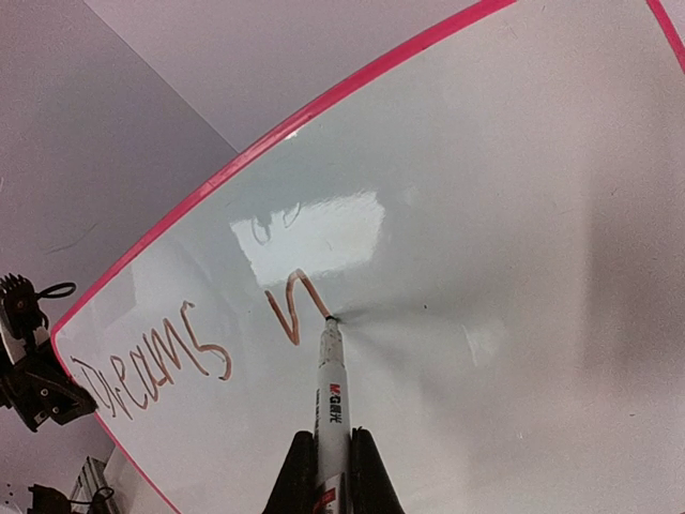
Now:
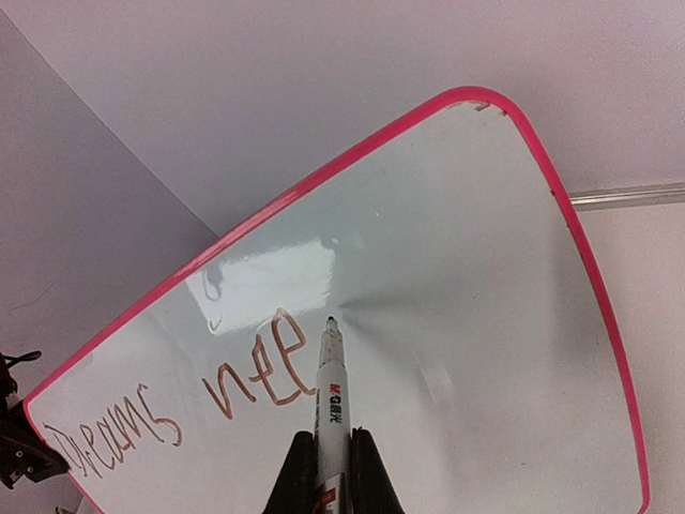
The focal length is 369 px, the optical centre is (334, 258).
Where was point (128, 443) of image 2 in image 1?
[165, 377]
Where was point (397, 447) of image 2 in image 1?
[494, 384]
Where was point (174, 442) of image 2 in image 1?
[221, 375]
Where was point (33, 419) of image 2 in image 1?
[60, 352]
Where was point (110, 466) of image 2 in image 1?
[142, 405]
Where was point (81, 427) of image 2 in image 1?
[112, 359]
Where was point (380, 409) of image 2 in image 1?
[482, 333]
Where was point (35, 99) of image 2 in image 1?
[79, 40]
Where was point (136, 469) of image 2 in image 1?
[172, 408]
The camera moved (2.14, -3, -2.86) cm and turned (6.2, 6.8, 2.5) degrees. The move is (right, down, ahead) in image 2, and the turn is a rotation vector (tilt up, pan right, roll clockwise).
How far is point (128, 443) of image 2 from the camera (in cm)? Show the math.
In image 1: (165, 377)
Lens distortion: too large to triangulate
Estimated depth ~ 20.0 cm
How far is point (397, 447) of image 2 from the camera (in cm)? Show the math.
In image 1: (494, 384)
Lens distortion: too large to triangulate
Estimated depth ~ 16.9 cm
